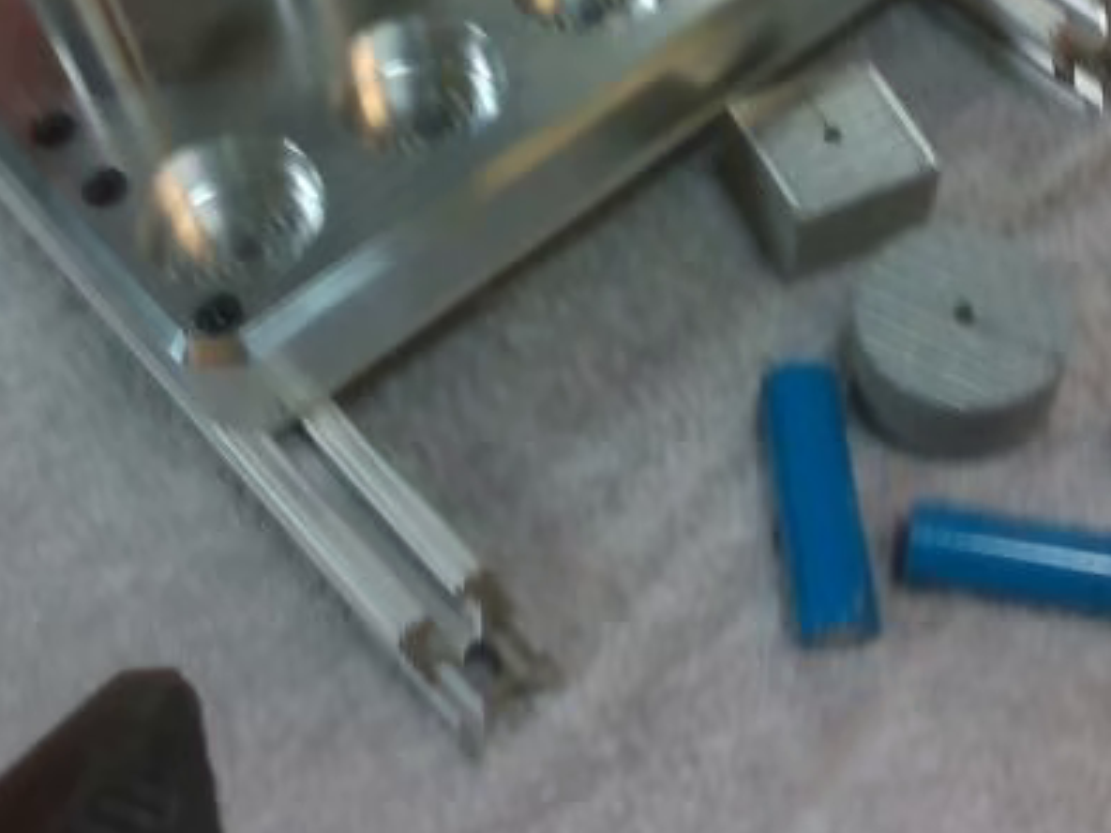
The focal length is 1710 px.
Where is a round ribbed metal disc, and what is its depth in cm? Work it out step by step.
Location: (960, 316)
Edge pixels: (942, 454), (975, 231)
Apparent size = sqrt((975 - 942)^2 + (454 - 231)^2) = 225 px
True size: about 5.0 cm
Distance = focal length * true size / apparent size = 1710 * 5.0 / 225 = 38.0 cm
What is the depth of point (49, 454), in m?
0.390
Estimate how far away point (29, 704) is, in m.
0.358
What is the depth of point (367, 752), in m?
0.349
